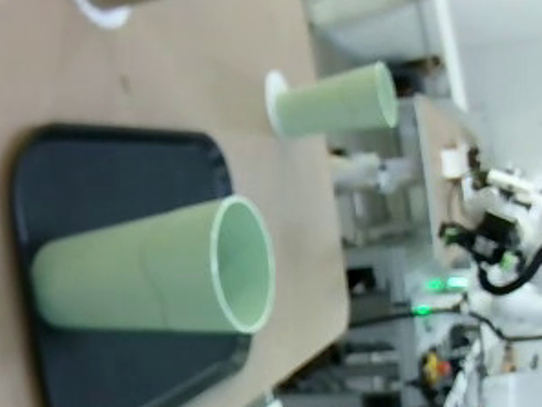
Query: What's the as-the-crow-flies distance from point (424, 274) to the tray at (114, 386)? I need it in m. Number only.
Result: 2.026
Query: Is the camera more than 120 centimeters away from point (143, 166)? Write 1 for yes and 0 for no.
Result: 0
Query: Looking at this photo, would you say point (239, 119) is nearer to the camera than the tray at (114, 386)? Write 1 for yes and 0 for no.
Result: 0
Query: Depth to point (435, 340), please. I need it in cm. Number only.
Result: 226.4
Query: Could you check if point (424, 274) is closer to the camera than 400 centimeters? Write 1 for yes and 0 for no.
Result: 1
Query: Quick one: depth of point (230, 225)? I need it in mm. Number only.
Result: 449
